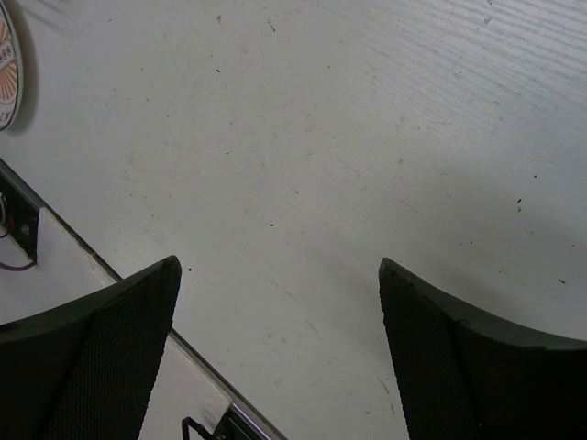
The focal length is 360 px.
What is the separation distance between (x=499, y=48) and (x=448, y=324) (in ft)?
0.66

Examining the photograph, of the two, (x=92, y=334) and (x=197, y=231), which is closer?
(x=92, y=334)

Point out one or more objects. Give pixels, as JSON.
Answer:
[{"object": "sunburst plate", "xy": [5, 64]}]

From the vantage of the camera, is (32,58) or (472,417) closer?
(472,417)

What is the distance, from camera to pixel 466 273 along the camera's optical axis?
25.1 centimetres

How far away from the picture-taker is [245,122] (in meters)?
0.32

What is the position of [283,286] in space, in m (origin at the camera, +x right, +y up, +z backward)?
(-0.009, -0.057, -0.338)

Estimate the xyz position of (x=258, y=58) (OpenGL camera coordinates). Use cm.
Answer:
(-3.0, 13.9, -29.6)

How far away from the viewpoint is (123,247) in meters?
0.46

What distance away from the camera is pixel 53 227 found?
1.750 feet

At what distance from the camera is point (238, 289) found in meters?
0.37

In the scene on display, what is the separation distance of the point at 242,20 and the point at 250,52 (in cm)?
2.7

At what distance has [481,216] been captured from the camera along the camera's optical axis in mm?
237

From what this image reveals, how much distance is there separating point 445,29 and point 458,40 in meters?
0.01

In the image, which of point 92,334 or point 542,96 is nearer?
point 92,334

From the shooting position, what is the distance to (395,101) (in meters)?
0.25

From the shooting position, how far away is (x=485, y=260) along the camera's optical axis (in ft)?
0.80

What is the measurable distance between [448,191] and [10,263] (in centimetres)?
74.8
